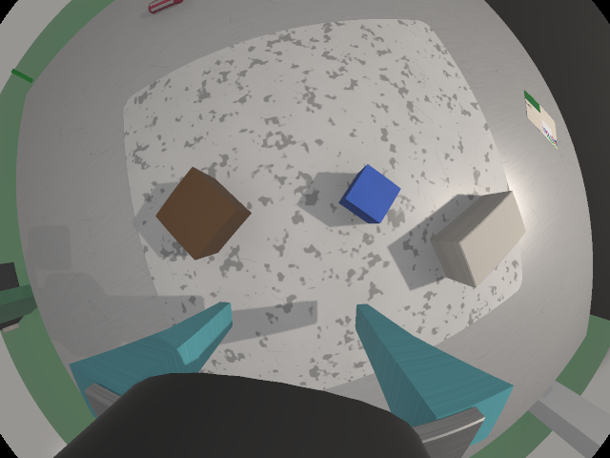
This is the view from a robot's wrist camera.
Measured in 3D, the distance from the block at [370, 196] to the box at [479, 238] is 9 cm.
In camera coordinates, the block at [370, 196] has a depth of 14 cm.
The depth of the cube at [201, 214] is 12 cm.
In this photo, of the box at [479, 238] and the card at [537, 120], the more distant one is the card.
